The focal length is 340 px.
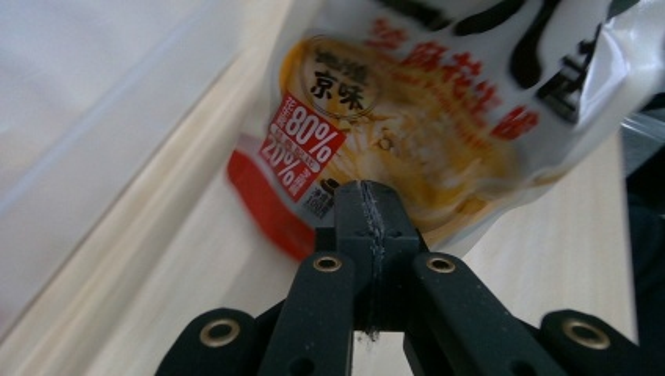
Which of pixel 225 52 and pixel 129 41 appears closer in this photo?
pixel 129 41

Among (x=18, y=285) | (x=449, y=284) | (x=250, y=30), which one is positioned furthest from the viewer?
(x=250, y=30)

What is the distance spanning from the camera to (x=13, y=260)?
0.100m

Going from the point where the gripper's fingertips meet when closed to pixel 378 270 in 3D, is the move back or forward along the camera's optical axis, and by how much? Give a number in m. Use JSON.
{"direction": "back", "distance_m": 0.041}

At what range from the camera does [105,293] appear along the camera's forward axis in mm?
128

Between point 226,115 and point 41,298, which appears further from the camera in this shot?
point 226,115

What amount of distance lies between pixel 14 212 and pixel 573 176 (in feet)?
0.793

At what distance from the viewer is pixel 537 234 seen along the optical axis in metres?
0.167

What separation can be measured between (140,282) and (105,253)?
1.9cm

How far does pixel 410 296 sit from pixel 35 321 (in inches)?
5.28

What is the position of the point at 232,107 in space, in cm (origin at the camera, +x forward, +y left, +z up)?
(17.7, 5.2, 4.2)

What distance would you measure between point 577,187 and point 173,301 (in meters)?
0.207

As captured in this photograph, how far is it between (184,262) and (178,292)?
12 mm

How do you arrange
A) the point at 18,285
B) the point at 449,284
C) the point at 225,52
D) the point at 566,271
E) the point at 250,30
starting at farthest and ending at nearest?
1. the point at 250,30
2. the point at 225,52
3. the point at 566,271
4. the point at 18,285
5. the point at 449,284

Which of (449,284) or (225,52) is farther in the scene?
(225,52)

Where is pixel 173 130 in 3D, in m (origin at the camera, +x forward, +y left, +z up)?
(0.162, 0.076, 0.028)

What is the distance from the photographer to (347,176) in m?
0.103

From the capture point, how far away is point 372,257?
0.236 feet

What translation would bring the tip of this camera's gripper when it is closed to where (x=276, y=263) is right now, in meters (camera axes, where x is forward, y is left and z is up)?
(0.029, 0.033, -0.024)

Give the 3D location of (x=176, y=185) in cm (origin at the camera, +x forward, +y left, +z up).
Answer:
(15.2, 7.0, 0.1)

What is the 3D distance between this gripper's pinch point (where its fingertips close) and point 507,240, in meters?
0.090

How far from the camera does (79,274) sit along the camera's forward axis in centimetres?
12.9

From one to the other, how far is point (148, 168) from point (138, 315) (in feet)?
0.210

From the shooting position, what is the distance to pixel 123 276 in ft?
0.431

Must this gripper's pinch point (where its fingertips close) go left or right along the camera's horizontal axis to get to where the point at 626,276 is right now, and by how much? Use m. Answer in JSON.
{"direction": "right", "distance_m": 0.132}

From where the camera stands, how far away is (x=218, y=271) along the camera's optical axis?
137 millimetres

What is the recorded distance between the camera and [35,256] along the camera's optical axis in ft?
0.356
